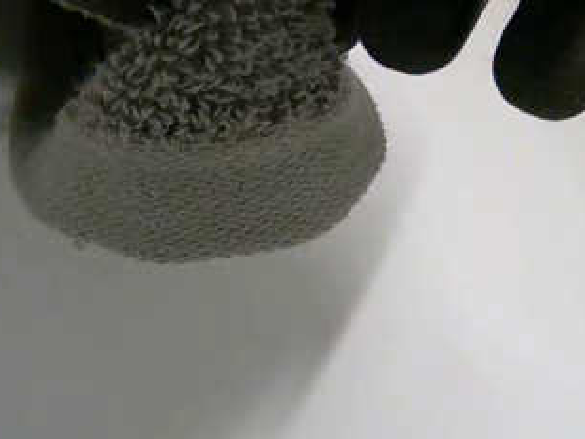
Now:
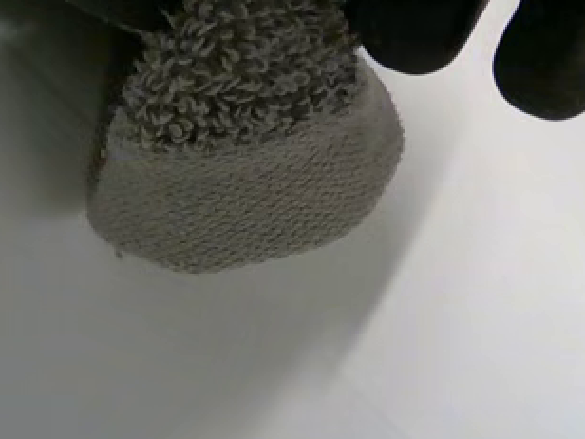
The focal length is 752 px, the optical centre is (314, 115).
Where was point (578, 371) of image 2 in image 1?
[472, 419]
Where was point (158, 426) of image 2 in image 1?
out of view
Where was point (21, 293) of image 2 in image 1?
out of view
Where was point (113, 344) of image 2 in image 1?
out of view
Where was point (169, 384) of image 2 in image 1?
out of view
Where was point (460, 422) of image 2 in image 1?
out of view
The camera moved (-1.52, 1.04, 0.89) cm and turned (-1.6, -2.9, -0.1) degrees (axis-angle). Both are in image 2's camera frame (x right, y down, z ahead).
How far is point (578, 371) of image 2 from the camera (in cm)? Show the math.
In image 1: (472, 419)
Lens distortion: small
With the camera's turn undone = (472, 419) rotated by (1.6, 2.9, 0.1) degrees = (510, 399)
Parallax in x = 510 - 578 = -68 px
Pixels from centre = 510 - 314 = 196 px
Depth = (focal length * move right - pixels from centre * move ahead) / parallax = (752 * (-1.52) - 196 * 0.89) / (-68) = (-1143.04 - 174.44) / (-68) = -1317.48 / (-68) = 19.4 cm
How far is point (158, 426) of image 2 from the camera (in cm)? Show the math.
In image 1: out of view, so can't triangulate
Depth ≈ 11.8 cm
